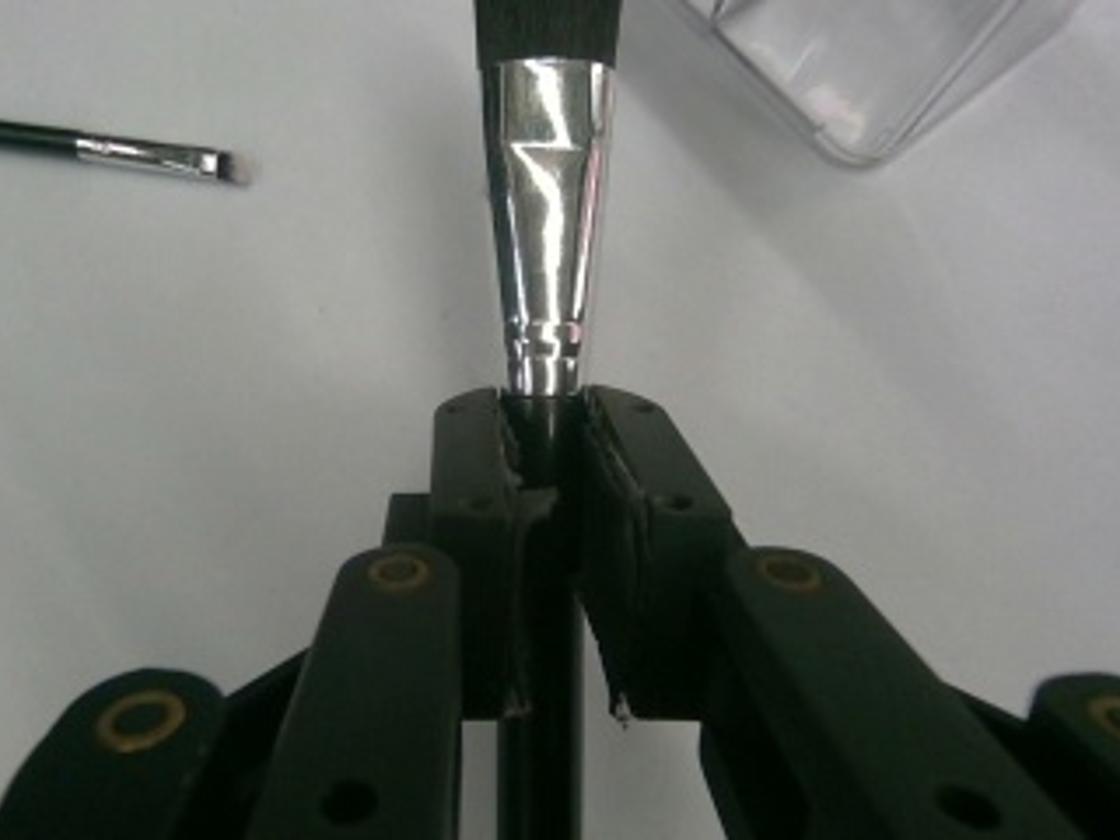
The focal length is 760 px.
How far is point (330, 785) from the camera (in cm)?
4.8
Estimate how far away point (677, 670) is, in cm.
7.6
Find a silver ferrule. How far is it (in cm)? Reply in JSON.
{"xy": [547, 96], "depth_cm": 9.1}
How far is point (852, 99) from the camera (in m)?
0.145
